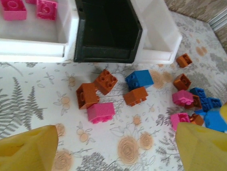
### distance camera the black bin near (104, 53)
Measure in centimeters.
26.9

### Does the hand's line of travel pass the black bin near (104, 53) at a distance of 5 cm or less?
yes

